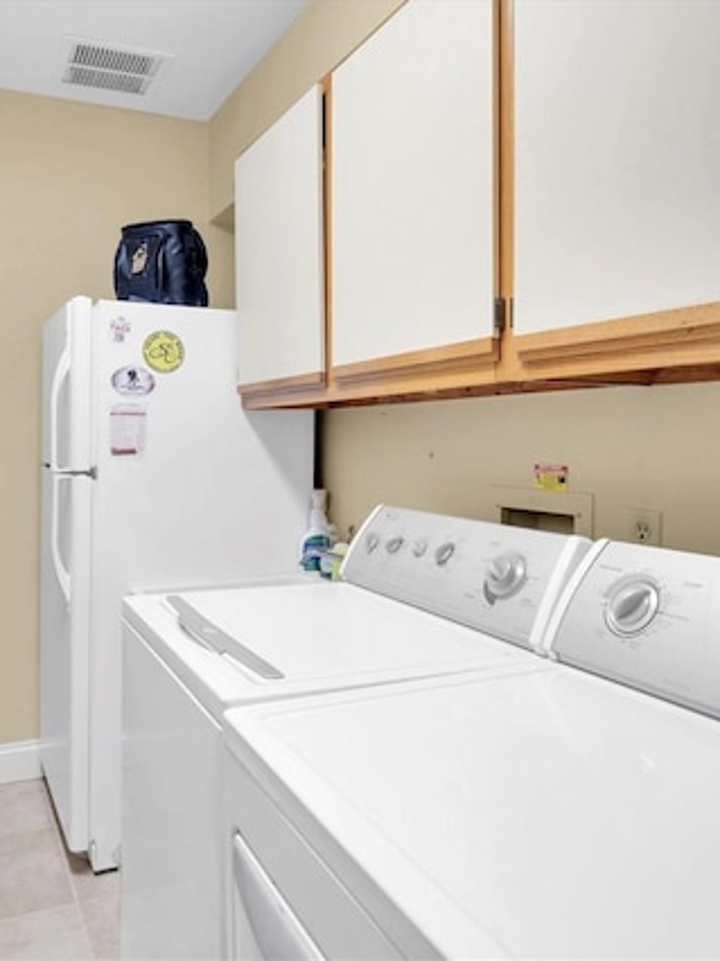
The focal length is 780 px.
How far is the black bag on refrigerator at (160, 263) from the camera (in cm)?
246.9
